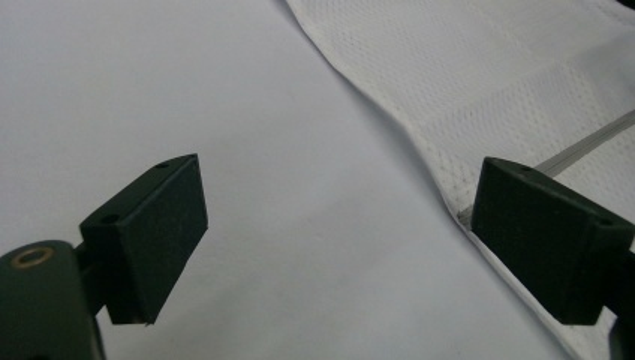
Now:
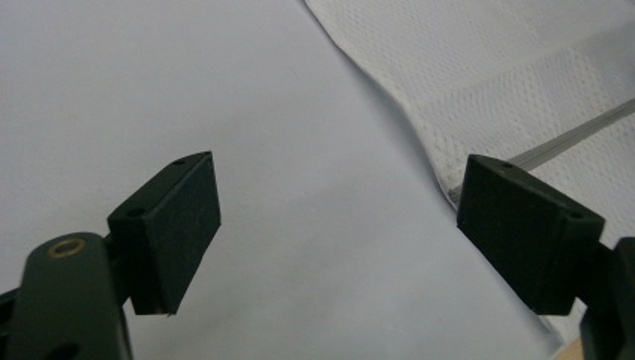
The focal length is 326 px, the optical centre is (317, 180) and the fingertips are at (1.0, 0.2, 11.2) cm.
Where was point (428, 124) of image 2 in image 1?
[432, 144]
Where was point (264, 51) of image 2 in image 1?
[259, 74]
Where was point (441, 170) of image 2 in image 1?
[447, 191]
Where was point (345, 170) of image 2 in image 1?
[348, 194]
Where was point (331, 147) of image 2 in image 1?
[332, 171]
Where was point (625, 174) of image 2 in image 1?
[631, 188]
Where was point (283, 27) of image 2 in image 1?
[278, 50]
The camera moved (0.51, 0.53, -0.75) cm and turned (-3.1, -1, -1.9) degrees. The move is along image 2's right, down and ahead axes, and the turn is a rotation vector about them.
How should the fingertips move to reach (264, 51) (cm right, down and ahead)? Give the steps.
Match in image 1: (259, 74)
Lens distortion: small
Without the rotation = (259, 74) rotated by (3.1, 1, 1.9) degrees = (268, 53)
Parallax in x = 268 - 264 = 4 px, too small to triangulate
Depth ≈ 22.5 cm
Right of the camera = (x - centre x) · depth / focal length = (264 - 317) · 22.5 / 326 = -3.7 cm
Down from the camera = (y - centre y) · depth / focal length = (51 - 180) · 22.5 / 326 = -8.9 cm
Offset = (right, down, depth) - fingertips = (-3.7, -8.9, 22.5) - (1.0, 0.2, 11.2) = (-4.7, -9.1, 11.3) cm
If I closed now, would that point be between the fingertips? no
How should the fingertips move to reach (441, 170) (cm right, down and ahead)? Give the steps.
Match in image 1: (447, 191)
Lens distortion: small, but there's too little parallax to triangulate reliably
Depth ≈ 20.1 cm
Right of the camera = (x - centre x) · depth / focal length = (441 - 317) · 20.1 / 326 = 7.6 cm
Down from the camera = (y - centre y) · depth / focal length = (170 - 180) · 20.1 / 326 = -0.6 cm
Offset = (right, down, depth) - fingertips = (7.6, -0.6, 20.1) - (1.0, 0.2, 11.2) = (6.6, -0.8, 8.9) cm
If I closed now, would that point be between the fingertips? no
